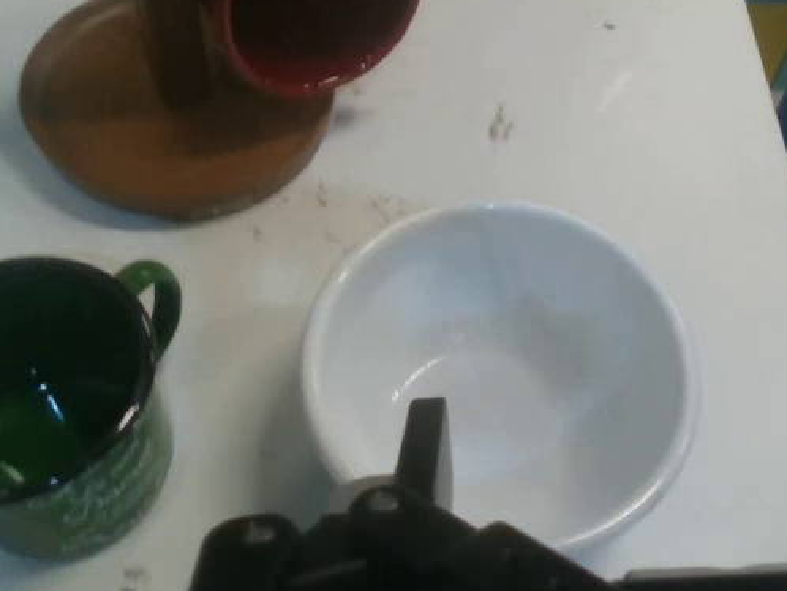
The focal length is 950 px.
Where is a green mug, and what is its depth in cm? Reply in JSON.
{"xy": [62, 410], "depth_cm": 38.3}
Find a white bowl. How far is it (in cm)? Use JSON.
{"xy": [503, 353], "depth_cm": 40.3}
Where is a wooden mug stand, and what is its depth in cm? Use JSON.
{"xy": [165, 138], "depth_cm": 46.6}
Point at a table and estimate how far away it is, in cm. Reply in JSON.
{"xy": [606, 68], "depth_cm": 54.1}
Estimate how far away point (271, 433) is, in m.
0.395
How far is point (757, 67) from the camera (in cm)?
55.4
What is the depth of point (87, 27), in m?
0.499
